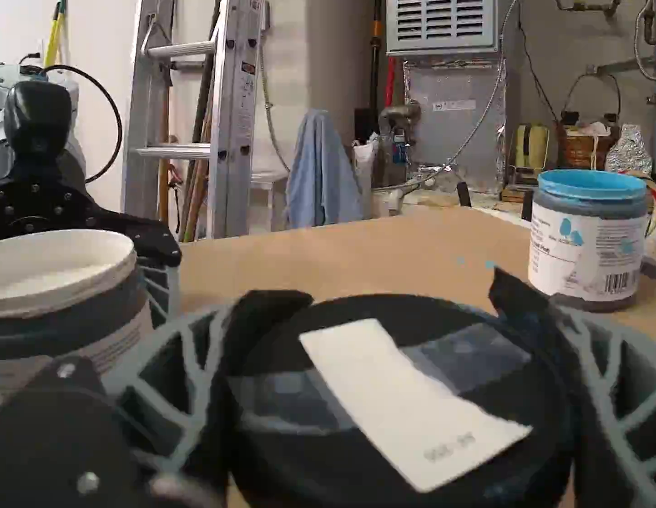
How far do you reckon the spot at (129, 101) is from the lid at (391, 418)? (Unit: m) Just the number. 1.494
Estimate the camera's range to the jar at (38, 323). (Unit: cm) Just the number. 13.0
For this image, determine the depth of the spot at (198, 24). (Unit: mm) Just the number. 1561
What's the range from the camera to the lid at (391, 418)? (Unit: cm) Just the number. 8.4
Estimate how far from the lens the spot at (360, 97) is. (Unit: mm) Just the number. 1747
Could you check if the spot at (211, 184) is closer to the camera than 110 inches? Yes.
